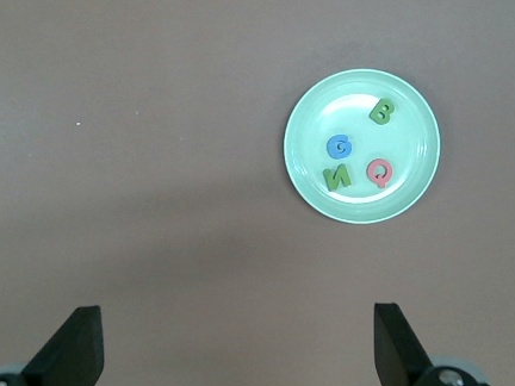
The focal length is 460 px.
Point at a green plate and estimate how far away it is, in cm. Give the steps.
Location: (363, 139)
Opposite edges: (284, 146), (439, 146)
Apparent size = 439 - 284 = 155 px
Physical size ≈ 19.8 cm
Depth = focal length · physical size / apparent size = 460 · 19.8 / 155 = 58.8 cm
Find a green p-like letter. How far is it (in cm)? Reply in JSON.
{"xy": [380, 113], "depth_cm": 60.1}
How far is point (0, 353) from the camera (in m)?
0.653
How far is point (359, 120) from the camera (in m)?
0.606
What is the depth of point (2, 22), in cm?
62.2
